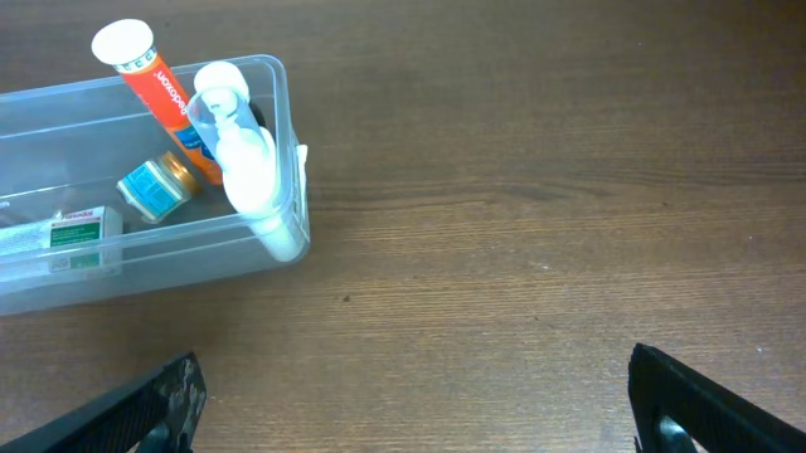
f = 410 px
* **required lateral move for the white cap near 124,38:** left
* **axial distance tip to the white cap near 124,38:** 19.6 centimeters
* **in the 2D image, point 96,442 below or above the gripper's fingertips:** below
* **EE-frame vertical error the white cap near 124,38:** 7.2 centimeters up
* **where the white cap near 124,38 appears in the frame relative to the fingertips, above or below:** above
